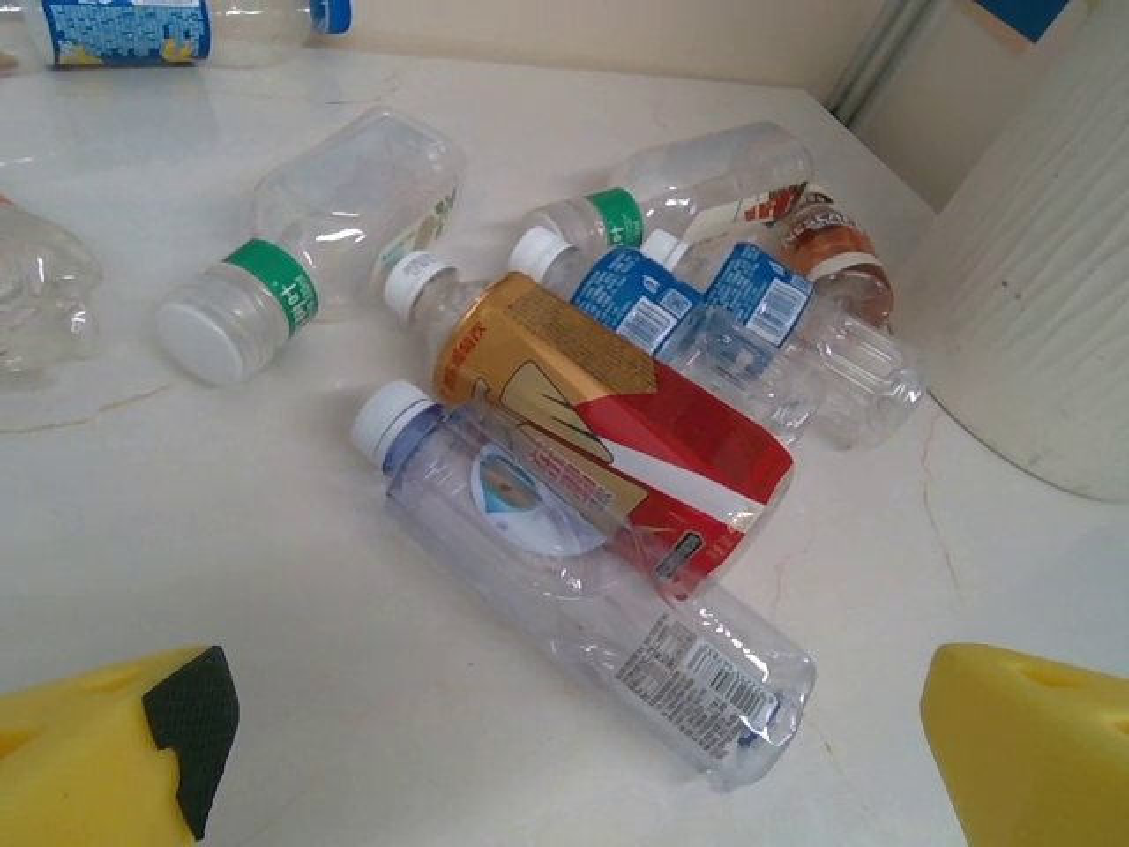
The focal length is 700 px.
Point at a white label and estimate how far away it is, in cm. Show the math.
Pixel: (708, 697)
Opposite edges: (641, 645), (757, 737)
Apparent size = sqrt((757 - 641)^2 + (737 - 645)^2) = 148 px
Real size: about 4.3 cm
Distance from the camera = focal length * real size / apparent size = 700 * 4.3 / 148 = 20.3 cm
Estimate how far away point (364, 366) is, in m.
0.31
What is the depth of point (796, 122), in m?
0.66
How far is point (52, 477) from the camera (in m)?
0.24
